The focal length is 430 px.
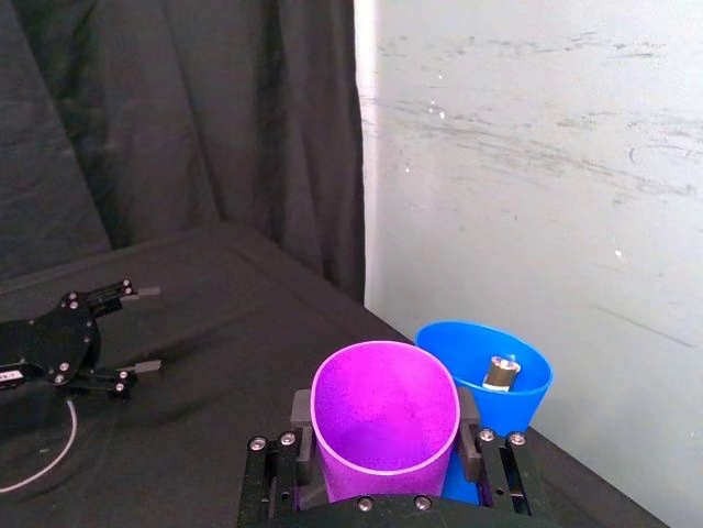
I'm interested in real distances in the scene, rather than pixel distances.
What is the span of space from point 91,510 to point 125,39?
2.076ft

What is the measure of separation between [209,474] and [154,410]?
0.104 meters

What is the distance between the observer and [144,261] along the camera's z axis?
2.334ft

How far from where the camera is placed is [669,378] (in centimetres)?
56.4

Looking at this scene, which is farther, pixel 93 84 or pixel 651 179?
pixel 93 84

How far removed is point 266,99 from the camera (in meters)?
0.787

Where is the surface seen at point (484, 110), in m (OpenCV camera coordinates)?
(0.205, -0.236, 0.659)

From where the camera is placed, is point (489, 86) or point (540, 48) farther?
point (489, 86)

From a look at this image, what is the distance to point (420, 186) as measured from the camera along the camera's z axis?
2.727ft

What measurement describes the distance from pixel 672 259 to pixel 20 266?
3.068 ft

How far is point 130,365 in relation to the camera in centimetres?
48.3

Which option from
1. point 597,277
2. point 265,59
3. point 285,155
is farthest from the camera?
point 285,155

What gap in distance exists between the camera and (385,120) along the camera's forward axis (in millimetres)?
853

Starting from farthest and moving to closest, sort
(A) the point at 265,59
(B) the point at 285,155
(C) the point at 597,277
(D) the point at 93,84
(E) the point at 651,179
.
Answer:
1. (B) the point at 285,155
2. (A) the point at 265,59
3. (D) the point at 93,84
4. (C) the point at 597,277
5. (E) the point at 651,179

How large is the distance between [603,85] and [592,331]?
33.9 centimetres

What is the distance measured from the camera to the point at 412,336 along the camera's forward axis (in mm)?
1015

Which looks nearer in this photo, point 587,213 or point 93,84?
point 587,213

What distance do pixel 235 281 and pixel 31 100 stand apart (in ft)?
1.257

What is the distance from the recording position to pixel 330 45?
2.539 feet

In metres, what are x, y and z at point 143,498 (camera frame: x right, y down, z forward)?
(-0.165, 0.186, 0.340)

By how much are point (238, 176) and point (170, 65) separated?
218 millimetres

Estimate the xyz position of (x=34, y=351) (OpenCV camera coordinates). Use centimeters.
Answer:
(-24.0, 6.6, 32.5)

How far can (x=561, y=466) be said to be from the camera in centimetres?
34.7
